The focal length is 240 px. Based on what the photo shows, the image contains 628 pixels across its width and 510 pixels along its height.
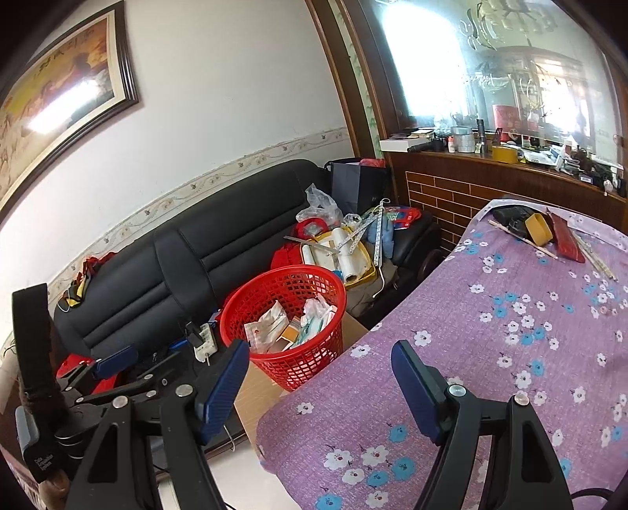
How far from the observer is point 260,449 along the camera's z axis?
22.7cm

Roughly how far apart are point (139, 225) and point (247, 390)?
1.12 meters

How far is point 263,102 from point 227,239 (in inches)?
34.02

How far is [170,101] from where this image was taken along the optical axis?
851 mm

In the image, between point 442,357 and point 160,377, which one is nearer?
point 160,377

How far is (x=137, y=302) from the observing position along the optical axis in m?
0.90

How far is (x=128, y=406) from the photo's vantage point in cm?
6.1

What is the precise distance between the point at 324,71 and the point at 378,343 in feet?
5.64

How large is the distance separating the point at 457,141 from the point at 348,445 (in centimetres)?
107.8

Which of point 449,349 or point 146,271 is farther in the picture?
point 146,271

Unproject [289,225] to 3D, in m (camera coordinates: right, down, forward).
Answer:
(-0.139, -0.263, 1.204)

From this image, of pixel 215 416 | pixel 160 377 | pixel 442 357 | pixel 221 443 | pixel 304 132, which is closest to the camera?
pixel 215 416

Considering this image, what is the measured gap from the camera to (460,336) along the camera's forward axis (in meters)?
0.27

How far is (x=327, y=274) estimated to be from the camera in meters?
0.40

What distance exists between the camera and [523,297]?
27.3 cm

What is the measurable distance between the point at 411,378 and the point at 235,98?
151.1cm

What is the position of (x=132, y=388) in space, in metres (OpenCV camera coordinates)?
(-0.120, 0.072, 0.110)

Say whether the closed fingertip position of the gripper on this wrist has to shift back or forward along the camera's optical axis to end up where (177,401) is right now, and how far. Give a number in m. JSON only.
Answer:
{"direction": "back", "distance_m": 0.062}

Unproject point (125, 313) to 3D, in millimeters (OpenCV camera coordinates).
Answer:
(-916, 170, 873)

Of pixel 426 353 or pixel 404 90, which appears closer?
pixel 426 353

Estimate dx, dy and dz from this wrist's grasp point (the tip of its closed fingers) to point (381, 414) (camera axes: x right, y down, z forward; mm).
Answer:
(67, 109, 92)

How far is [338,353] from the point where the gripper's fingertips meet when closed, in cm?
27.4

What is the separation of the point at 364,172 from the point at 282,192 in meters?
0.43

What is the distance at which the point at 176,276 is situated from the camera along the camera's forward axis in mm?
969

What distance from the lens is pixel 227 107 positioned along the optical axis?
1.04 meters

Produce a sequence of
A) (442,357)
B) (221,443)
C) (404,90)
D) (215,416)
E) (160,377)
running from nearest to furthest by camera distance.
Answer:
(215,416), (160,377), (442,357), (221,443), (404,90)

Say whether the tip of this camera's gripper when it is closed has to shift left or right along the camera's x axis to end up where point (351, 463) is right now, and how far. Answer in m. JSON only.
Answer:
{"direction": "right", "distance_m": 0.032}
